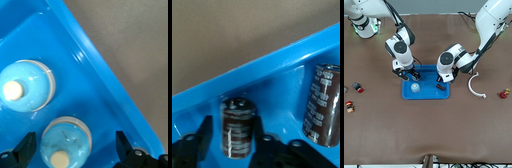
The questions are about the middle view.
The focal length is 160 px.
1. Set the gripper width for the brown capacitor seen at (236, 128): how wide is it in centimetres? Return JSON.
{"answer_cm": 2.7}
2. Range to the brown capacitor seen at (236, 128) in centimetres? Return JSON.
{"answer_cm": 13.2}
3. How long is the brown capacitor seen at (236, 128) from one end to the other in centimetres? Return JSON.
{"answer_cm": 5.3}
